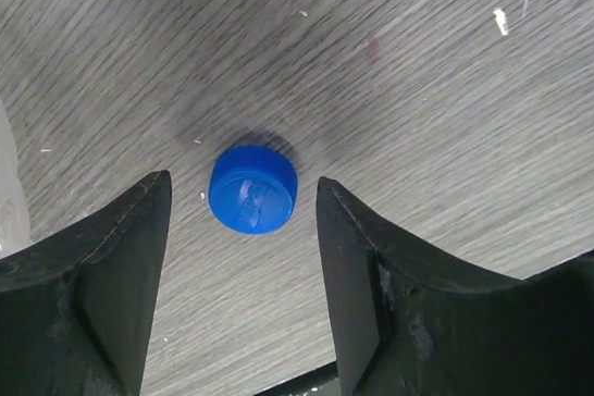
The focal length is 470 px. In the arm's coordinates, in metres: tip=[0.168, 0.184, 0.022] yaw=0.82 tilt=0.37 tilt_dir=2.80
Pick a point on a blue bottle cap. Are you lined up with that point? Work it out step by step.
Blue bottle cap: pixel (254, 189)
Spot straight below the gripper: (242, 183)
Error right in the picture ≈ 0.003 m
Error up in the picture ≈ -0.002 m
Picture right, in the arm's axes = (cos(yaw), sin(yaw)) = (cos(0.82), sin(0.82)) = (0.682, 0.731)
Picture up, in the arm's axes = (-sin(yaw), cos(yaw)) = (-0.731, 0.682)
Move = error right * picture right + error up * picture up = 0.003 * (0.682, 0.731) + (-0.002) * (-0.731, 0.682) = (0.004, 0.001) m
Target = tip + move = (0.168, 0.184) + (0.004, 0.001) = (0.172, 0.185) m
Distance to move = sqrt(0.004^2 + 0.001^2) = 0.004 m
Lined up (within 0.02 m)? 0.004 < 0.02, so yes
